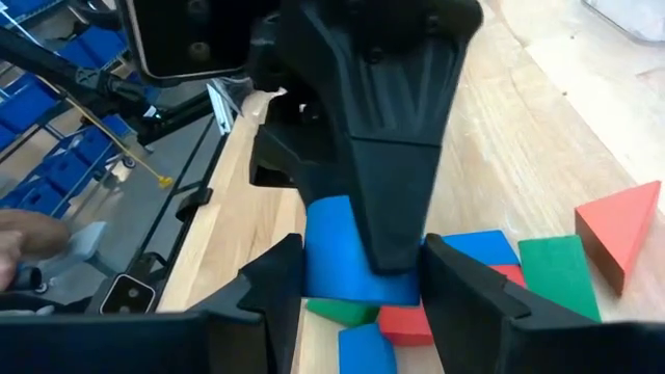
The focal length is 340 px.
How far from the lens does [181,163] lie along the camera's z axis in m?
2.773

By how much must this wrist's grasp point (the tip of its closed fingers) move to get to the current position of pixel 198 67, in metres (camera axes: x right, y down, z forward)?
(-0.068, -0.070, 0.034)

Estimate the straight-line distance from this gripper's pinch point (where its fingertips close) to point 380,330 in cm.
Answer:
11.1

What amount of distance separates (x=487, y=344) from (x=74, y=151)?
142.12 inches

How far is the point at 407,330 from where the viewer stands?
0.639 ft

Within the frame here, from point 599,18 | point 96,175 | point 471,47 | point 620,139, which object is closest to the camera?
point 620,139

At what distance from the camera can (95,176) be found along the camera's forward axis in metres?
3.077

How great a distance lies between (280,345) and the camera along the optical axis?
0.226 feet

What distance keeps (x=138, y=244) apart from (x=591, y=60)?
249.4 centimetres

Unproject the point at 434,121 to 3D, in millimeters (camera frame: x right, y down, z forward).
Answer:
(30, -20, 98)

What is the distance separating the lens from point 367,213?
0.290 ft

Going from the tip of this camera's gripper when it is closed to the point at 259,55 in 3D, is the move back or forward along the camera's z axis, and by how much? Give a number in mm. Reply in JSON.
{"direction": "forward", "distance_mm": 31}

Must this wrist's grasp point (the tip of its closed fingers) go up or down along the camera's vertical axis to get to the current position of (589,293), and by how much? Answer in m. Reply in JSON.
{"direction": "down", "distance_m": 0.034}

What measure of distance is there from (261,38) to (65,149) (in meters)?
3.578

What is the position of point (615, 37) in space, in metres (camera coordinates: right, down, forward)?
(0.248, -0.133, 0.294)

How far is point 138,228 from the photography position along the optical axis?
7.790ft

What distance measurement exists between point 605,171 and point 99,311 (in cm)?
41.7

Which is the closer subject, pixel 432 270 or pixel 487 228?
pixel 432 270

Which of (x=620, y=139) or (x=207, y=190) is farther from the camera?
(x=207, y=190)

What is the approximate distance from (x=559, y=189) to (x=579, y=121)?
68mm

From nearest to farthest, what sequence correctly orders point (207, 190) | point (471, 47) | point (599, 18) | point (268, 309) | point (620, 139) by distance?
point (268, 309) → point (620, 139) → point (599, 18) → point (471, 47) → point (207, 190)

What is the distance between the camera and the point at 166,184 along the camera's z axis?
2641 millimetres

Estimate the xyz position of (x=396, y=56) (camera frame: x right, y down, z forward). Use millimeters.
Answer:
(19, -39, 101)

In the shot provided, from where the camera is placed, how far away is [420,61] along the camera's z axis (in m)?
0.101

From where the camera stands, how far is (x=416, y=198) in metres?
0.093

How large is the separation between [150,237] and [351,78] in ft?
8.085

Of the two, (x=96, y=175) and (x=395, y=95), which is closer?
(x=395, y=95)
